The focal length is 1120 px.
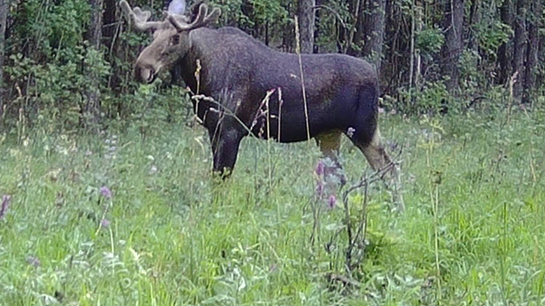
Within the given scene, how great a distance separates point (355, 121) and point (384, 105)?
38.5 feet

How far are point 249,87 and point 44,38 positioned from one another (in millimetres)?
8941

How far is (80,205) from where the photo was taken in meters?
5.80

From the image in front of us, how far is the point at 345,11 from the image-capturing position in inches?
1056

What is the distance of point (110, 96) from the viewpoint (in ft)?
58.5

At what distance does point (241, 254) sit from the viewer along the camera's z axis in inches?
200

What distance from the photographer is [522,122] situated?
48.0ft

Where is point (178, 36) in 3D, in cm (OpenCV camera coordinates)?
(-79, -98, 937)

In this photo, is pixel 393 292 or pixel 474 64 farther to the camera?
pixel 474 64

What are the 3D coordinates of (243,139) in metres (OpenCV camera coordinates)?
(-0.30, -0.14, 11.69)

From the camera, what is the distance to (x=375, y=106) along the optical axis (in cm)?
1021

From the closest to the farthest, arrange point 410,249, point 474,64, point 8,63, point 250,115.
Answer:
point 410,249
point 250,115
point 8,63
point 474,64

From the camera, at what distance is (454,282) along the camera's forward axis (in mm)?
4885

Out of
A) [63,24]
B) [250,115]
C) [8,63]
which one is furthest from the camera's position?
[8,63]

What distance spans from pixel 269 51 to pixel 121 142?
2590mm

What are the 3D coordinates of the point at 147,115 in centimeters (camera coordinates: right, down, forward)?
(-173, -51, 1544)

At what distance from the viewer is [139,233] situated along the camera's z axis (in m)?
5.60

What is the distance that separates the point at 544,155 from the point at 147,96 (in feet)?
19.2

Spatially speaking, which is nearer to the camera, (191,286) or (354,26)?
(191,286)

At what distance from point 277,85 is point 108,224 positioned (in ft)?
15.5

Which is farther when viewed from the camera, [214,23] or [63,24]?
[63,24]

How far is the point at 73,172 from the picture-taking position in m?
6.61

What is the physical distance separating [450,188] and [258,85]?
250 cm
